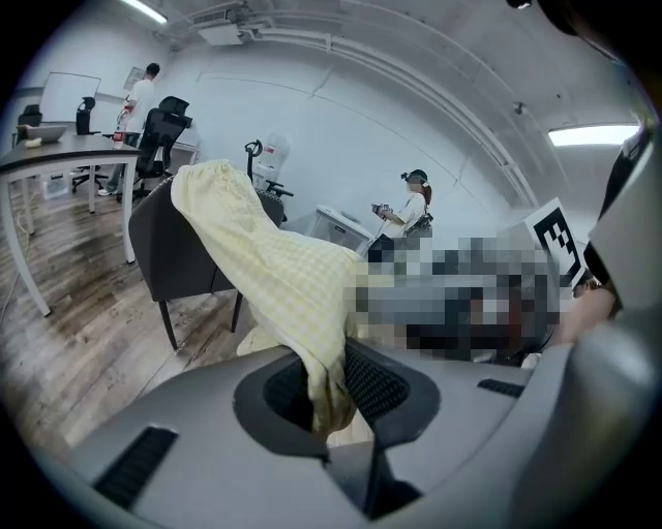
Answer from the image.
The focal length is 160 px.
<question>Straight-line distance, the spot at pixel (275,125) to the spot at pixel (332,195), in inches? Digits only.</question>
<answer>53.1</answer>
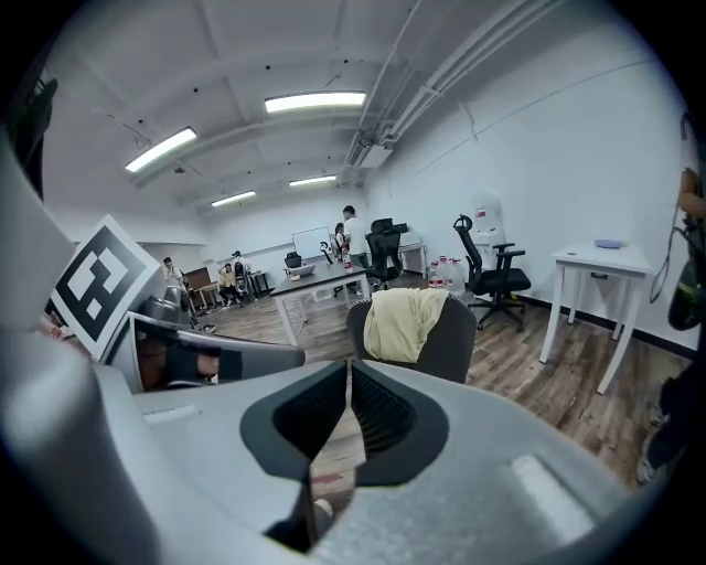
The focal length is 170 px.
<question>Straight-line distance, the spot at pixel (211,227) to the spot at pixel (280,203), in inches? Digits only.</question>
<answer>95.6</answer>
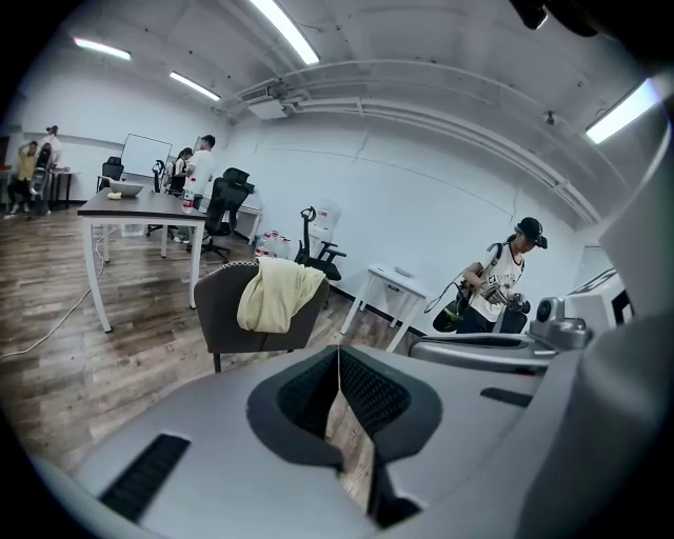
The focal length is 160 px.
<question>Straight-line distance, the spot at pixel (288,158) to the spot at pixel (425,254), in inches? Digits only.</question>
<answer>116.9</answer>
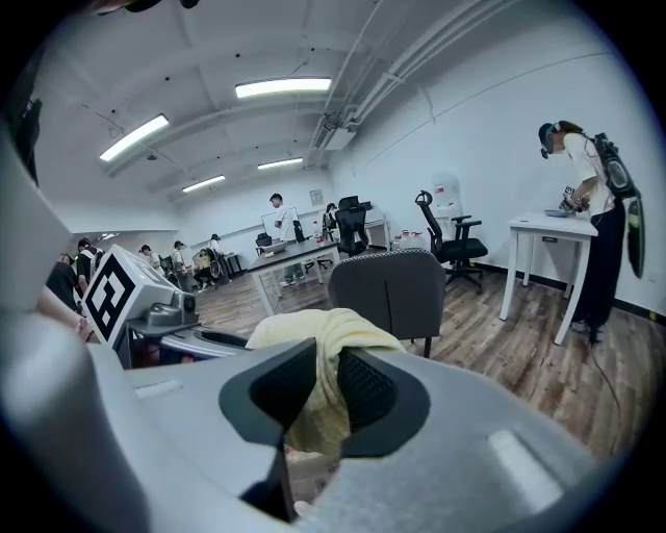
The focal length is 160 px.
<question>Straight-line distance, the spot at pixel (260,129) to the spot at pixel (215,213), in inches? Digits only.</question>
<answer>115.9</answer>
